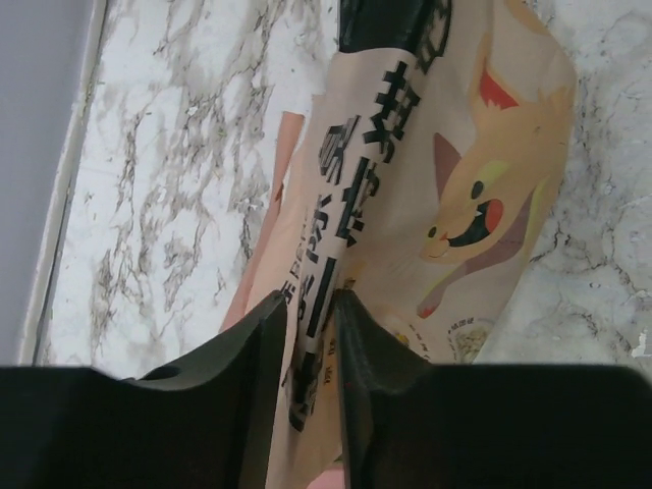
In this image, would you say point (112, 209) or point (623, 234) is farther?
point (112, 209)

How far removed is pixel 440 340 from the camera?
0.200m

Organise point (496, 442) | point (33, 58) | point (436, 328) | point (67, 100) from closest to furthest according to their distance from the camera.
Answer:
point (496, 442) < point (436, 328) < point (33, 58) < point (67, 100)

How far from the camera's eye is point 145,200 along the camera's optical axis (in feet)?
1.301

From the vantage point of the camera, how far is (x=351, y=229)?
0.122 m

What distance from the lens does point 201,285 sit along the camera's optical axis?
366 mm

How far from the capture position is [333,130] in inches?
5.25

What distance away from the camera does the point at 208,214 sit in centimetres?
36.5

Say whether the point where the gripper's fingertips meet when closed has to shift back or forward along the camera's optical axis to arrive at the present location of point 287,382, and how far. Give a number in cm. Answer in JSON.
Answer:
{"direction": "back", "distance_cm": 2.1}

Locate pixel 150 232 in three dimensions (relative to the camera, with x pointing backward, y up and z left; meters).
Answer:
(-0.392, 0.017, 0.177)

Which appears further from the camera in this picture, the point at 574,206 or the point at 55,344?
the point at 55,344

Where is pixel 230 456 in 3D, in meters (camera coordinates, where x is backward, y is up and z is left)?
(-0.070, -0.036, 0.017)

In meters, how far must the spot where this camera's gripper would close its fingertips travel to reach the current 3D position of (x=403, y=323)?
0.051

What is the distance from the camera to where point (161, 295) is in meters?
0.384

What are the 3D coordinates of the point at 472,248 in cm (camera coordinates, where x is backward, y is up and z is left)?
(-18.5, 0.1, -6.6)

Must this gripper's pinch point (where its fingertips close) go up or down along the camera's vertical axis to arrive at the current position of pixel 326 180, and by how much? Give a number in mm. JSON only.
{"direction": "up", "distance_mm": 41}

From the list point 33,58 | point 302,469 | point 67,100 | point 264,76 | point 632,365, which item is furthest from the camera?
point 67,100

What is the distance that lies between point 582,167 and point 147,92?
39.2 cm

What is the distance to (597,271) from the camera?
0.811 ft

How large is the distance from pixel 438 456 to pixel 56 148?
0.546 metres

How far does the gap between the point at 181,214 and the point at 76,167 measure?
0.541ft

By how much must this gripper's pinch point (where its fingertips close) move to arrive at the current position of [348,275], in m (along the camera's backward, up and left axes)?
(0.014, 0.010, -0.014)

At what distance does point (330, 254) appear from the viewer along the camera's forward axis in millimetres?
122

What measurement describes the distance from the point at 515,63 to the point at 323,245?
0.105 meters

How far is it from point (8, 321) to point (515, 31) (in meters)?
0.559

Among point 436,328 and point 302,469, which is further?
point 436,328

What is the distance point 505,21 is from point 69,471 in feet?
0.566
